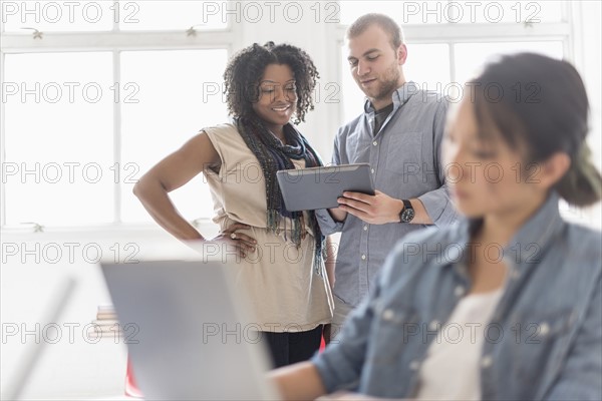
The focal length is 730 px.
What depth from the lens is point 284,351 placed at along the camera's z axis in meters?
2.13

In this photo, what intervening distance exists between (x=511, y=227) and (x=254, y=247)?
1154mm

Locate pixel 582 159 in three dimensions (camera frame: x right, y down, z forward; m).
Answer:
(0.42, -0.06, 1.08)

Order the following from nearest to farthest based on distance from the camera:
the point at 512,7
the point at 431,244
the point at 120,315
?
1. the point at 120,315
2. the point at 431,244
3. the point at 512,7

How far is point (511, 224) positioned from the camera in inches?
42.9

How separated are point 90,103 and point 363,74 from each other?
1.67 meters

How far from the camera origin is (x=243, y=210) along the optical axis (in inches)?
86.2

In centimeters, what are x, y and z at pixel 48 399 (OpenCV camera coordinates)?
(-114, 90, 331)

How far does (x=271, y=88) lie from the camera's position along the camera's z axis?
7.45 ft

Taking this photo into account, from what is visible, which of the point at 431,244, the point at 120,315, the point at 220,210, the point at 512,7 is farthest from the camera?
the point at 512,7

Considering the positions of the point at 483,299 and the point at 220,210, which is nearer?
the point at 483,299

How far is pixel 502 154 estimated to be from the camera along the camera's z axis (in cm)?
101

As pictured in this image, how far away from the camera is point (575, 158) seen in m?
1.07

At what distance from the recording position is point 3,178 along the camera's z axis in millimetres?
3430

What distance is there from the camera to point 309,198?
6.75ft

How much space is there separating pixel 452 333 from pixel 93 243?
258 centimetres

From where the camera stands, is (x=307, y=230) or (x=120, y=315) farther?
(x=307, y=230)

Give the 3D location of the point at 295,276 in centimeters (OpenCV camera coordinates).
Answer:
(-2, 22, 216)

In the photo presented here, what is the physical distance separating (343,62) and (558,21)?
3.43ft

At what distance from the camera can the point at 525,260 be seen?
3.35 ft

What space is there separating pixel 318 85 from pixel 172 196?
0.87m

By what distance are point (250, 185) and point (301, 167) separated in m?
0.18

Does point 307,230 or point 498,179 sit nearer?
point 498,179
